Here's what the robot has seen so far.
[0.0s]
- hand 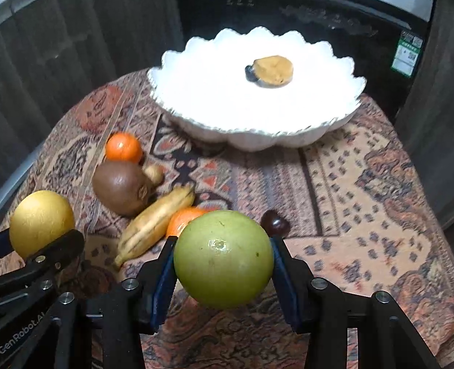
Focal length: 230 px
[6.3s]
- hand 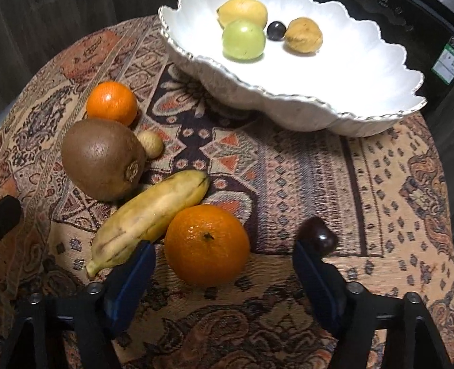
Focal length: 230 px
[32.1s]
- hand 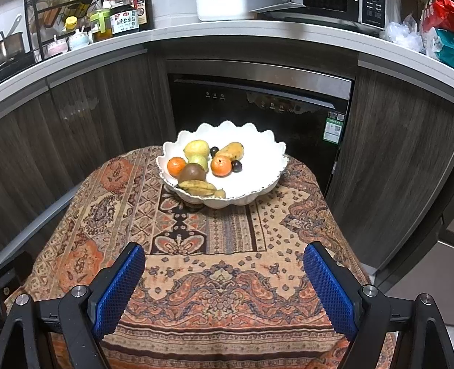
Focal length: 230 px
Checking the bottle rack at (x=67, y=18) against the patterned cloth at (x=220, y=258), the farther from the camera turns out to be the bottle rack.
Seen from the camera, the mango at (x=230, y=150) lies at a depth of 536 millimeters.
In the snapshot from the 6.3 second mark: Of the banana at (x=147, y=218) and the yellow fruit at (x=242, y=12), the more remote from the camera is the yellow fruit.
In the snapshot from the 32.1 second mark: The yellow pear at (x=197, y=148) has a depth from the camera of 530 millimeters.
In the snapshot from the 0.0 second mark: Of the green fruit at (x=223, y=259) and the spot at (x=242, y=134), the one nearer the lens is the green fruit at (x=223, y=259).
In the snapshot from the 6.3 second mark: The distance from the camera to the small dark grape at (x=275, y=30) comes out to 235 millimeters.
